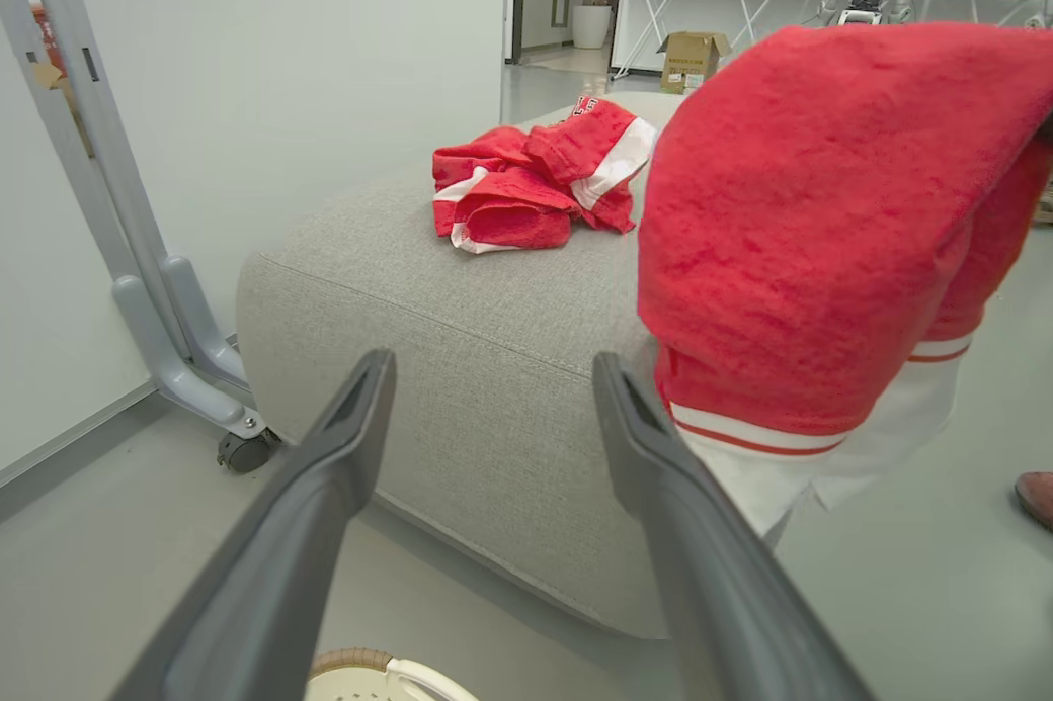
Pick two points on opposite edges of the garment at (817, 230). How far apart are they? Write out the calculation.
Real span ≈ 13.1 cm
Edges: (654, 160), (984, 303)
Span in pixels = √((984 - 654)² + (303 - 160)²) = 360 px
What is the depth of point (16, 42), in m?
0.470
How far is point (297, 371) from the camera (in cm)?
48.0
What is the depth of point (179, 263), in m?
0.680
